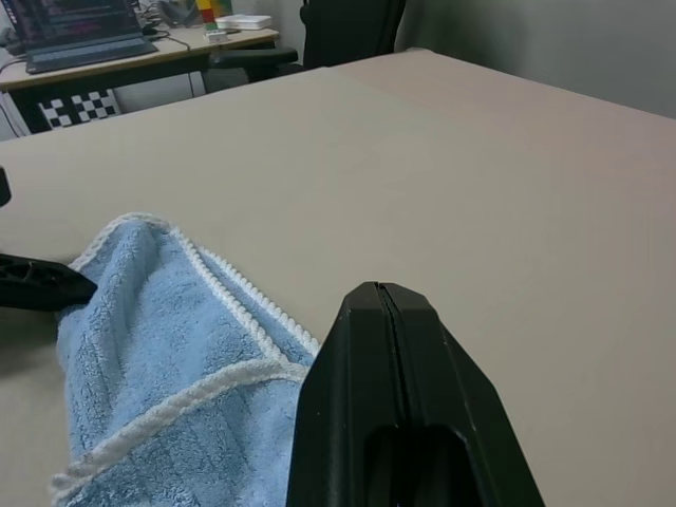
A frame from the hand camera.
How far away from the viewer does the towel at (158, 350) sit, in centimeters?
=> 22
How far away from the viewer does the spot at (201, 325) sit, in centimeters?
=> 22
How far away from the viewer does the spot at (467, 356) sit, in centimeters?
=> 7
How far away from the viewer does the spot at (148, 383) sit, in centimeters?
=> 20
